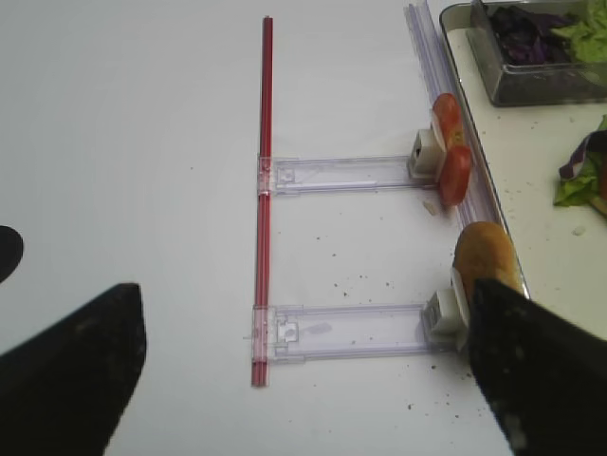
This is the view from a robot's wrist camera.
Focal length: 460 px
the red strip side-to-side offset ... 1.2 inches to the left
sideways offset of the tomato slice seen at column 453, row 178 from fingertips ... 4.4 inches to the right
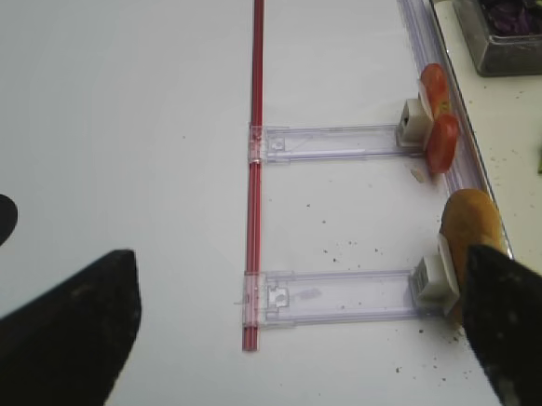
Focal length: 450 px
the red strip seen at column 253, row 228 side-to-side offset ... 1.4 inches to the left
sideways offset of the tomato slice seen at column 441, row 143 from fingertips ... 4.3 inches to the right
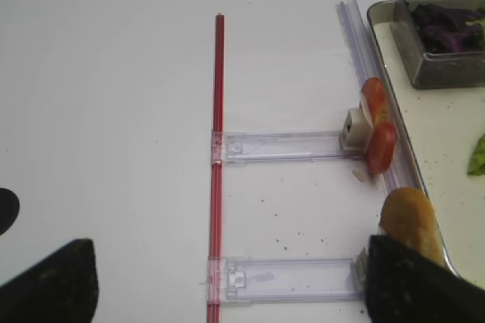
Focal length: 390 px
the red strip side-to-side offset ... 0.5 inches to the left
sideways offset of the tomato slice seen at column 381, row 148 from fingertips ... 5.2 inches to the right
